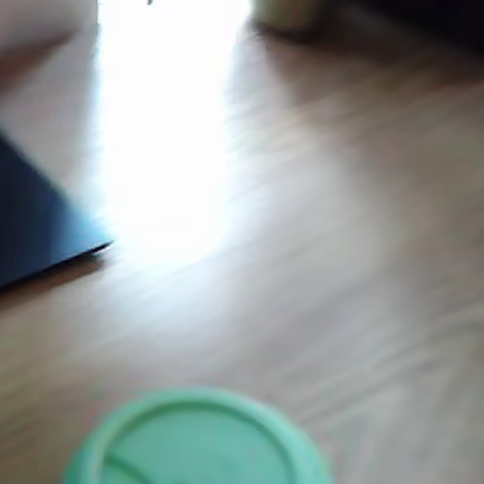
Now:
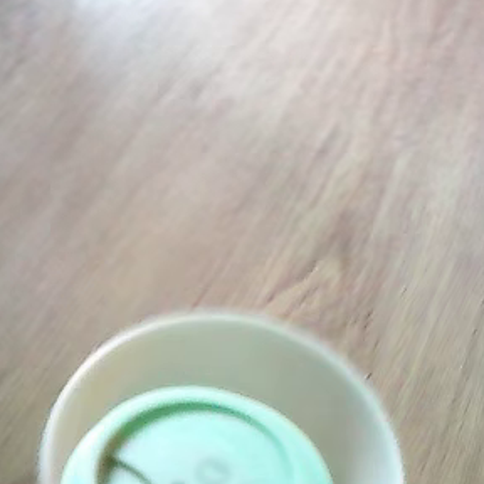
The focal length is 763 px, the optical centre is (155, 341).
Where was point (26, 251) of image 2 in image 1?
out of view
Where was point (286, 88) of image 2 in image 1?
out of view
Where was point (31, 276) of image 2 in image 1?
out of view
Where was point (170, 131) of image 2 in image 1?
out of view
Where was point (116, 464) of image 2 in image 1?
moved
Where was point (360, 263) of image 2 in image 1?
out of view
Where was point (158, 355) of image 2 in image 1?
out of view
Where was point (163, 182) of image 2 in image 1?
out of view
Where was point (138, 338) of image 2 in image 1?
out of view
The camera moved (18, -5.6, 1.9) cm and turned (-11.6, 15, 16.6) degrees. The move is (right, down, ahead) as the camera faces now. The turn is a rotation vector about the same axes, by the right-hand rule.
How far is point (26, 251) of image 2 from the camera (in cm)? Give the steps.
Same point in image 1: out of view, so can't triangulate
Depth by eye ≈ 30.6 cm
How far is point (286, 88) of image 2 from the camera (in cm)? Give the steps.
Same point in image 1: out of view, so can't triangulate
Depth by eye ≈ 37.3 cm
